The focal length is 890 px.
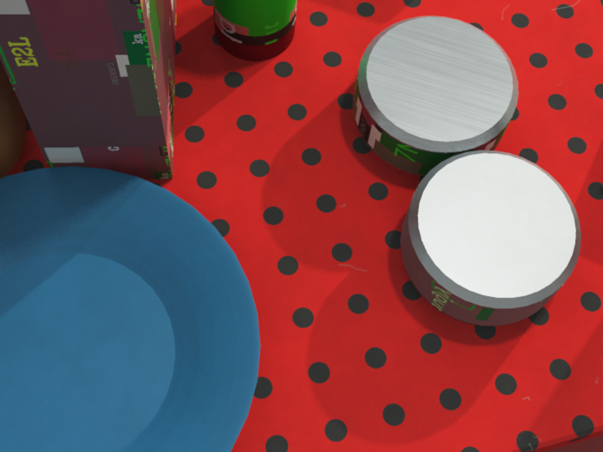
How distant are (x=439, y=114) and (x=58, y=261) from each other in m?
0.206

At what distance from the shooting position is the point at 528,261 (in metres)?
0.426

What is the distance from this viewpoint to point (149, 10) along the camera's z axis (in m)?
0.372

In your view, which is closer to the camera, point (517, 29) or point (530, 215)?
point (530, 215)

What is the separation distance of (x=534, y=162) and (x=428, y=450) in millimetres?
170

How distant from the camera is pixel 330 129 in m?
0.491

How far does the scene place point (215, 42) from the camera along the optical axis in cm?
51.1

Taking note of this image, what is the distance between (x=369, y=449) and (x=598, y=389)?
117mm

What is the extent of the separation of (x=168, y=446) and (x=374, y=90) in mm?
204

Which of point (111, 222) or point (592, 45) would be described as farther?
point (592, 45)

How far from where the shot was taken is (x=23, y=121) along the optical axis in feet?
1.564

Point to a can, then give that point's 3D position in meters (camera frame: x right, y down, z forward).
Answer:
[489, 238], at (0.090, 0.006, 0.430)

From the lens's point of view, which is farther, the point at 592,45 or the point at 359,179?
the point at 592,45

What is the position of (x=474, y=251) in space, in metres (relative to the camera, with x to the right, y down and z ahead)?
(0.083, 0.012, 0.427)

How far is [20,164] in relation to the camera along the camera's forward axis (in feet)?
1.552

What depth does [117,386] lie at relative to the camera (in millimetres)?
423

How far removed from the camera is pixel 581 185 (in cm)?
48.4

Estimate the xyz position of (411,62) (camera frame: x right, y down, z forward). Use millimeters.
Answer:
(58, -86, 469)
